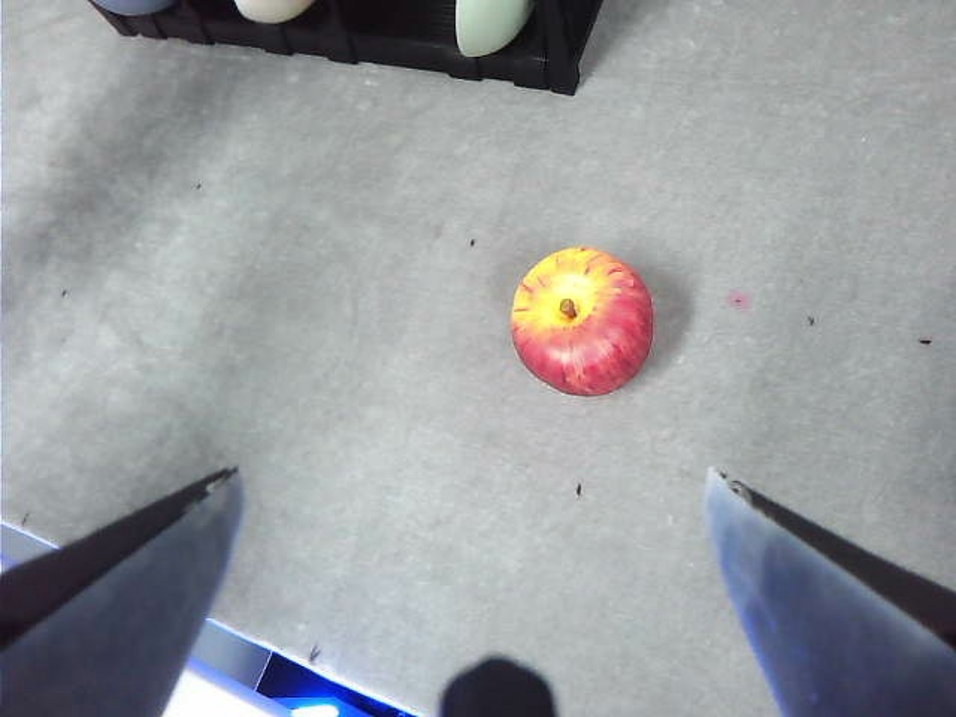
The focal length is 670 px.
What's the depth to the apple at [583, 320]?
32.0 cm
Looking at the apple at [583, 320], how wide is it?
6.8 cm
